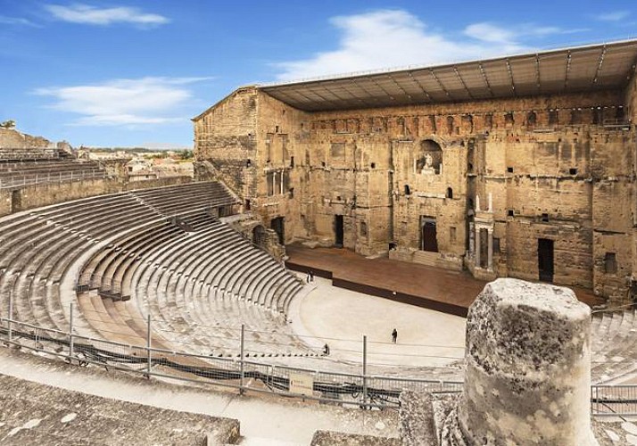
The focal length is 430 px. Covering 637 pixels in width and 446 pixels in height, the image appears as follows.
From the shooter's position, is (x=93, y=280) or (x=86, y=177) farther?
(x=86, y=177)

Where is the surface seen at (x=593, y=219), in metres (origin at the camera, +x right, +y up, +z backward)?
(13.97, 0.16, -21.91)

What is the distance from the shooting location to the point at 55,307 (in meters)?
10.9

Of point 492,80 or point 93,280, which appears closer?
point 93,280

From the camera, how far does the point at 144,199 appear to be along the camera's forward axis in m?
22.9

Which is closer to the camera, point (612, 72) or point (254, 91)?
point (612, 72)

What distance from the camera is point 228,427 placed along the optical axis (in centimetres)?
421

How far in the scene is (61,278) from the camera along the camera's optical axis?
42.8 ft

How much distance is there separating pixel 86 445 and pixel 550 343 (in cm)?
368

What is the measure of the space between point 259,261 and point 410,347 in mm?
9616

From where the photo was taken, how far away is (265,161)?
28.8 metres

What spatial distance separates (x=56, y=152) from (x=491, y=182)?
25.9 meters

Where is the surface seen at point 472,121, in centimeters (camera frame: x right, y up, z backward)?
(929, 611, -2605)

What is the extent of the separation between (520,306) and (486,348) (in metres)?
0.36

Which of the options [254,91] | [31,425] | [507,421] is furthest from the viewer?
[254,91]

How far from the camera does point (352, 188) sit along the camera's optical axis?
3083 centimetres

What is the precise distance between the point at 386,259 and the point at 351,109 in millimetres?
10809

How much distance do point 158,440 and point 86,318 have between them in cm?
786

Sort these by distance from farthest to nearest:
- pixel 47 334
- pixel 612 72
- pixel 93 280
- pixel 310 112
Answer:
pixel 310 112, pixel 612 72, pixel 93 280, pixel 47 334

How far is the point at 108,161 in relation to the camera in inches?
1026

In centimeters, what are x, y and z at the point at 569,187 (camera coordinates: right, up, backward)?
(1337, 188, -2298)

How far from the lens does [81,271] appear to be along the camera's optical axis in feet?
46.0

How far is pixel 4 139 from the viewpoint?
85.0ft
